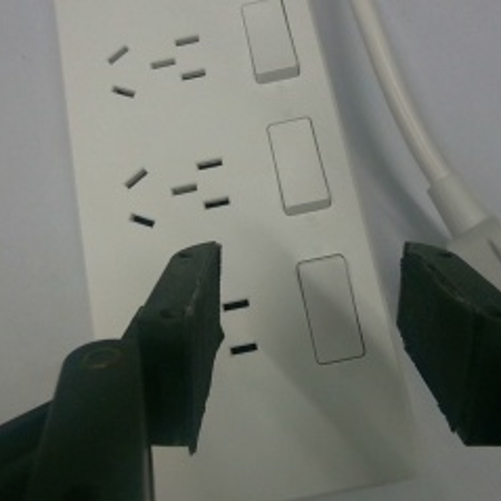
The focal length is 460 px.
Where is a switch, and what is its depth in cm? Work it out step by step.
Pixel: (330, 309)
Edge pixels: (320, 259), (342, 361)
Span in the image = √((342 − 320)² + (361 − 259)²) = 104 px
True span ≈ 2.9 cm
Distance from the camera = focal length × true span / span in the image = 460 × 2.9 / 104 = 12.8 cm
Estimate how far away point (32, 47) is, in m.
0.18
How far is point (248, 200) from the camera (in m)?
0.14
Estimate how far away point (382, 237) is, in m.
0.16
